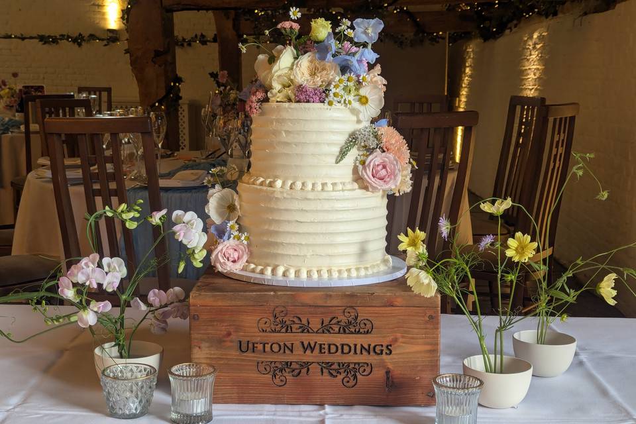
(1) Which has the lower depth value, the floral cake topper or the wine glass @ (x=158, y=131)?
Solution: floral cake topper
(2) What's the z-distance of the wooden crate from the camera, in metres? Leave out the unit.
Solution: 1.72
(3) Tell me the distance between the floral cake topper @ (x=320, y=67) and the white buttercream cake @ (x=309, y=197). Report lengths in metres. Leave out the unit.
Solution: 0.21
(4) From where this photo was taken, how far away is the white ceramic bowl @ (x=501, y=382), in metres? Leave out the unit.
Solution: 1.66
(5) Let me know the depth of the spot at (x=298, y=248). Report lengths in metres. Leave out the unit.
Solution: 1.78
